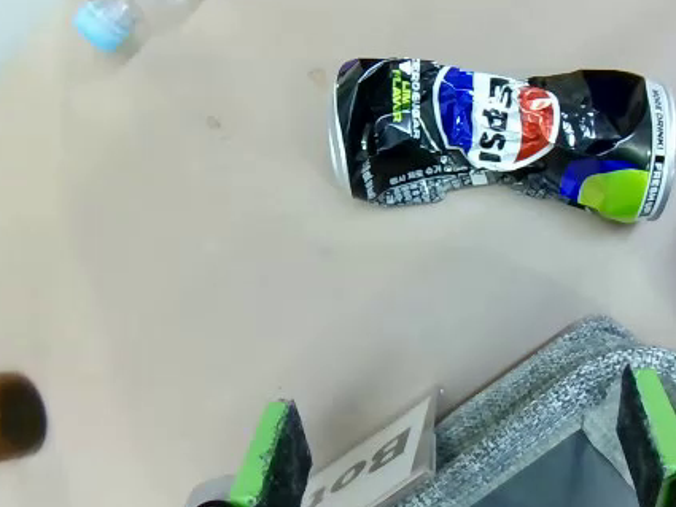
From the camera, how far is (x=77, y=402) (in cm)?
29.9

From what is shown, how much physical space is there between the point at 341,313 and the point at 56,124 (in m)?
0.215

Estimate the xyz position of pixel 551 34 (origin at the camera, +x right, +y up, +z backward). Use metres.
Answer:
(0.097, 0.100, -0.238)

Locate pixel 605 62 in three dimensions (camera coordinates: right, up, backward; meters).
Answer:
(0.119, 0.085, -0.230)

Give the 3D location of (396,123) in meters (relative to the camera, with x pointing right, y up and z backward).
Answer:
(0.021, 0.048, -0.208)

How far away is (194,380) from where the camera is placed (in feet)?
0.908

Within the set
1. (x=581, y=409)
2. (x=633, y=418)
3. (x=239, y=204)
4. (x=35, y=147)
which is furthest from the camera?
(x=35, y=147)

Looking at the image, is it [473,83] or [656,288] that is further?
[656,288]

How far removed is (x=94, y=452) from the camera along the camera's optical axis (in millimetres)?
293

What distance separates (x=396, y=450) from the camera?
19.6 cm

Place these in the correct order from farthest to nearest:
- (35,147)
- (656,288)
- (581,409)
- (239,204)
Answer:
(35,147) → (239,204) → (656,288) → (581,409)

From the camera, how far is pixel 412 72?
19.8 cm

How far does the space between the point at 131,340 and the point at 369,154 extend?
0.542 feet

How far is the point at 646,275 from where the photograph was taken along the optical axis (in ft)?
0.716

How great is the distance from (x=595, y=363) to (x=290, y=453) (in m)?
0.088

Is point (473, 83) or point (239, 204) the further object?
point (239, 204)

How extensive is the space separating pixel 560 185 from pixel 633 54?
0.087m

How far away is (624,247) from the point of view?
0.730 ft

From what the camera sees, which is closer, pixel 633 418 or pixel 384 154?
pixel 633 418

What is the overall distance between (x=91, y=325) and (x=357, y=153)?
184mm

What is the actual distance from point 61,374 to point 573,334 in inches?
10.69

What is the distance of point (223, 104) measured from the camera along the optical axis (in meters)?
0.285

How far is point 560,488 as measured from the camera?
213 millimetres
